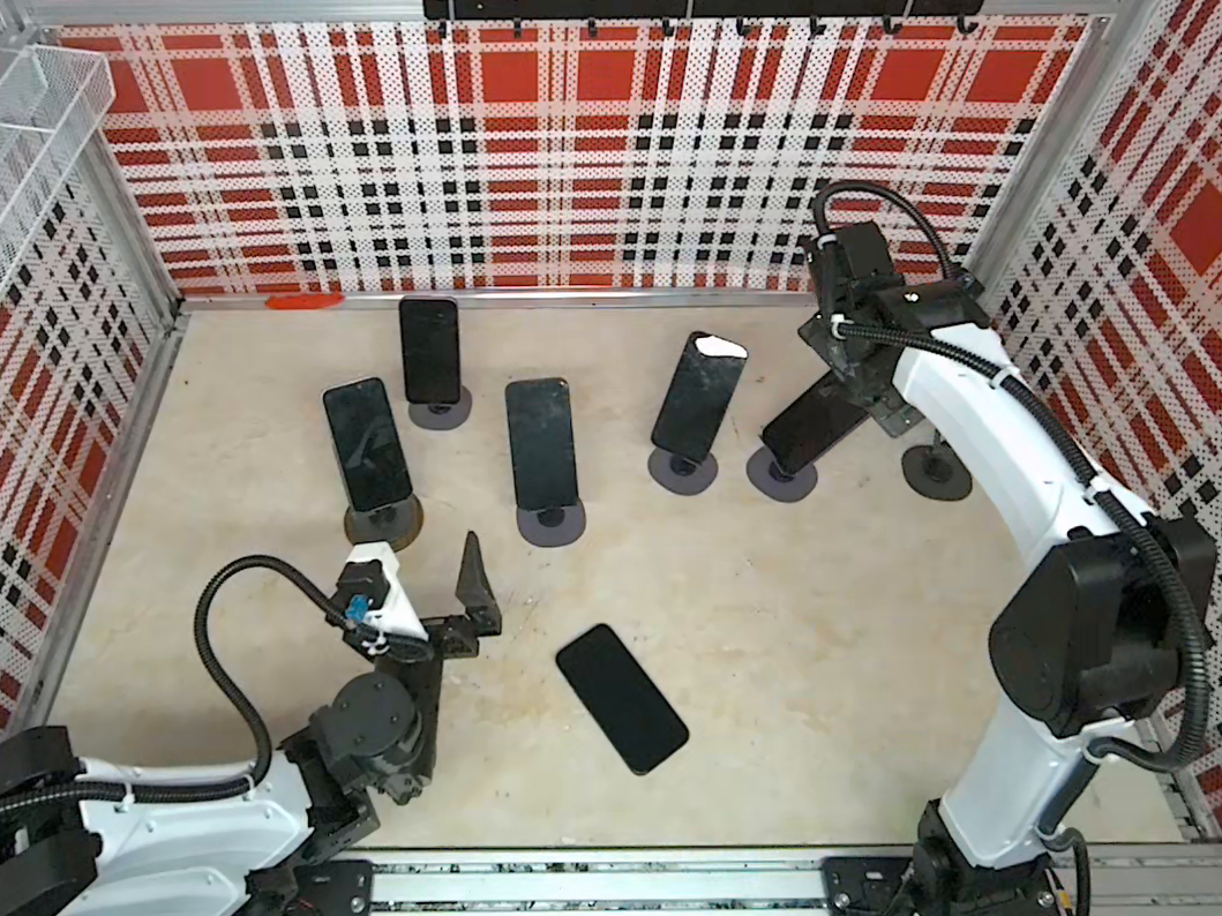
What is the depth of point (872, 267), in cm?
68.8
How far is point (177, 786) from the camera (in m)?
0.524
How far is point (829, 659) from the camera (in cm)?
89.6
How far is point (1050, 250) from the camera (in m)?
1.089
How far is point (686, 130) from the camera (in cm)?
107.7
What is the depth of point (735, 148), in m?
1.100
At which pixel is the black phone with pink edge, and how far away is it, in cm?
(703, 385), 97.0 cm
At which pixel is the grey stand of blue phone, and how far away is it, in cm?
(770, 479), 103.4 cm
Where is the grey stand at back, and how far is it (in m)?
(437, 414), 1.105 m
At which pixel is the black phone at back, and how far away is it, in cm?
(430, 329), 101.1 cm
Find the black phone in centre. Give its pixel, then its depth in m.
(542, 451), 0.938 m
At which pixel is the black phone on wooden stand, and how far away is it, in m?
(364, 421), 0.918 m
